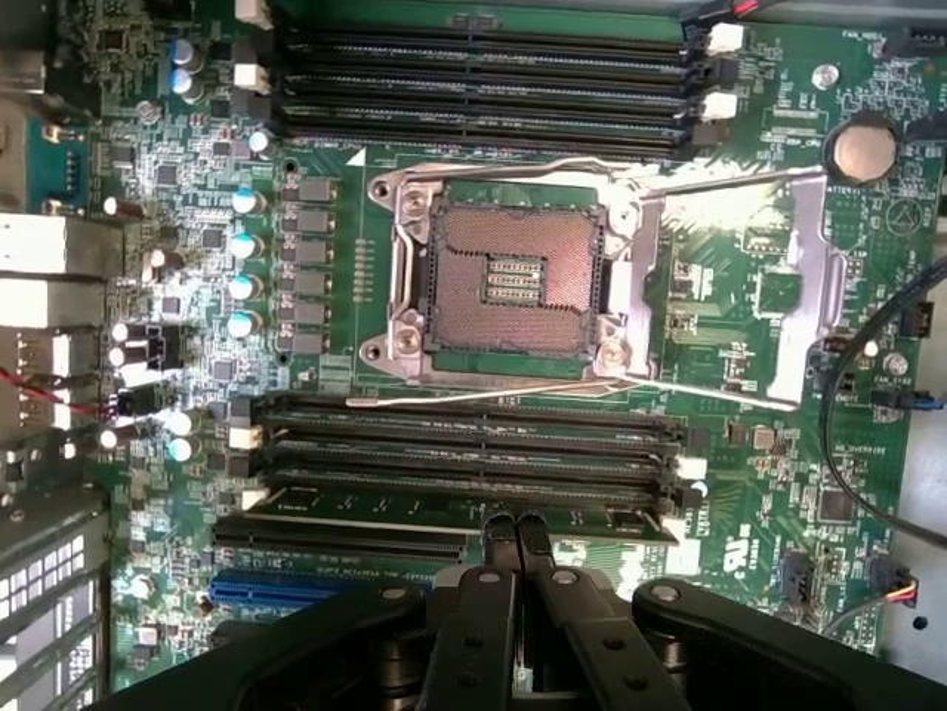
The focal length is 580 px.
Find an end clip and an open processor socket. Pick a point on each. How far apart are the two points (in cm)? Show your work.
End clip: at (678, 526), depth ≈ 19.1 cm
Open processor socket: at (511, 283), depth ≈ 20.0 cm
Offset in the image plane ≈ 9.8 cm
Depth offset = 20.0 - 19.1 = 0.9 cm
Straight-line distance = √(offset in the image plane² + depth offset²) = √(9.8² + 0.9²) = 9.8 cm
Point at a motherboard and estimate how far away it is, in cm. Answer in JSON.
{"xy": [770, 489], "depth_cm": 20.5}
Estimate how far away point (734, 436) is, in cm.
20.2
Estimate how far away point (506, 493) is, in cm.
20.5
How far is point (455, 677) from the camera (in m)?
0.07
